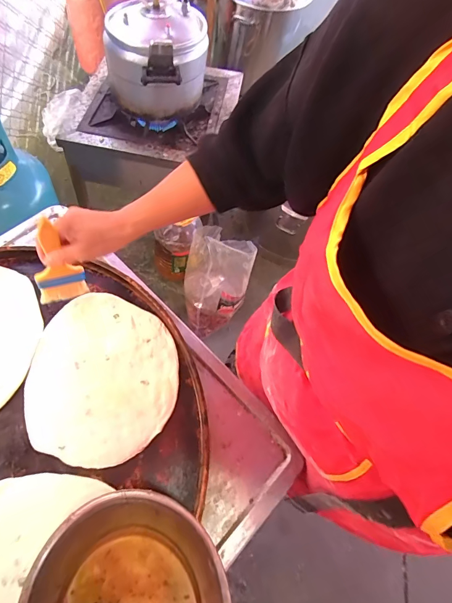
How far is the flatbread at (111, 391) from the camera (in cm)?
50.9
